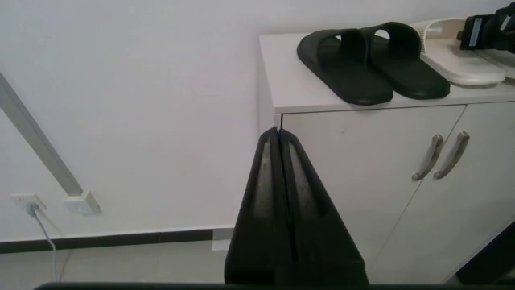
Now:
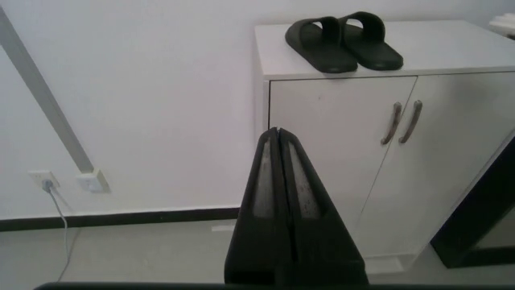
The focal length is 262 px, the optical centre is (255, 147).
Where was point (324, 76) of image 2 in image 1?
[351, 107]
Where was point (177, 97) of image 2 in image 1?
[171, 114]
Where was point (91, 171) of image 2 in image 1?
[79, 194]
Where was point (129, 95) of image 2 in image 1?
[117, 113]
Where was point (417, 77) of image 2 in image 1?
[465, 106]
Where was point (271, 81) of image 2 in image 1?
[284, 114]
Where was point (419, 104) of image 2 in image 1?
[465, 136]
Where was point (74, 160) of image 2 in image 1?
[59, 183]
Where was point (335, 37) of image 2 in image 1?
[361, 55]
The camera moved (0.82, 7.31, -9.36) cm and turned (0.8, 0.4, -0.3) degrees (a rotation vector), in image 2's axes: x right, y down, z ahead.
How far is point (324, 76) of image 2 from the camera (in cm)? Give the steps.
Match in image 1: (351, 107)
Lens distortion: small
Without the rotation = (351, 107) rotated by (-0.8, -0.4, 0.3) degrees = (349, 111)
Parallax in y = 111 - 76 = 35 px
Pixels from centre = 111 - 147 = -36 px
Depth = (focal length * move down - pixels from centre * move ahead) / parallax = (262 * 7.31 - (-36) * (-9.36)) / 35 = (1915.22 - 336.96) / 35 = 1578.26 / 35 = 45.1 cm
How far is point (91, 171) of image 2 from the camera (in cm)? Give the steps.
Match in image 1: (79, 194)
Lens distortion: small
Without the rotation = (79, 194) rotated by (-0.8, -0.4, 0.3) degrees = (76, 197)
Parallax in y = 197 - 171 = 26 px
Pixels from centre = 197 - 147 = 50 px
Depth = (focal length * move down - pixels from centre * move ahead) / parallax = (262 * 7.31 - 50 * (-9.36)) / 26 = (1915.22 - (-468)) / 26 = 2383.22 / 26 = 91.7 cm
